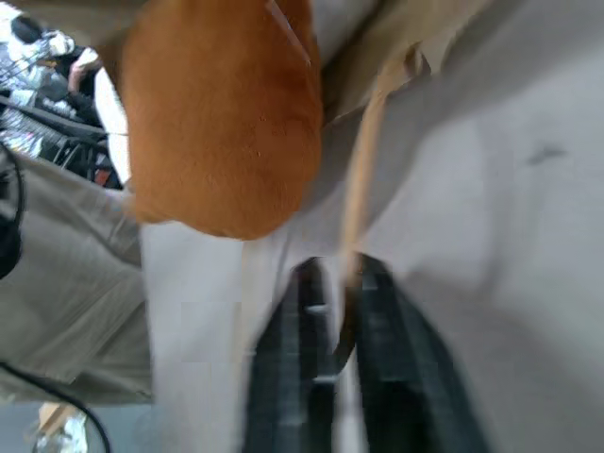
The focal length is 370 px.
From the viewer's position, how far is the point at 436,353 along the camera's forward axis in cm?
6.6

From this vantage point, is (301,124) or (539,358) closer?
(539,358)

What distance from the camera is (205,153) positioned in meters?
0.118

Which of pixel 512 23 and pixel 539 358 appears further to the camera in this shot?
pixel 512 23

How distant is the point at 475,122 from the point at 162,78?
0.314 feet

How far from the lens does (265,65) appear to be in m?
0.123

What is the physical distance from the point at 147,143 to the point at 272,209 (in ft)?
0.150

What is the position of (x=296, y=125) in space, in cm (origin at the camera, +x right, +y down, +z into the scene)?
(0.0, -3.4, 12.5)

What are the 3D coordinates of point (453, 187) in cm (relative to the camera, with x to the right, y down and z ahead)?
(4.4, -1.1, 10.5)

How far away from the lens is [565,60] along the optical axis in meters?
0.097

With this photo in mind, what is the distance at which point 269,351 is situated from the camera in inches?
2.69

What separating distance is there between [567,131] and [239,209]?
3.64 inches

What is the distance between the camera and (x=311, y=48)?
0.125 meters

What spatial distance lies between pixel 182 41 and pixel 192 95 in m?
0.018

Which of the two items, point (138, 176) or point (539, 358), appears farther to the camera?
point (138, 176)

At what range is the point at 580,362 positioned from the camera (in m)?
0.073

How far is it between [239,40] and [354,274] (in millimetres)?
84

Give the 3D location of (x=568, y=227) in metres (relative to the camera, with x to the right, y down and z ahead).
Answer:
(0.062, 0.000, 0.084)

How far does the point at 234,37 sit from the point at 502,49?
82mm

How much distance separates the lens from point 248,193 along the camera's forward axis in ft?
0.400

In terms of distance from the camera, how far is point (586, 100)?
0.091 metres
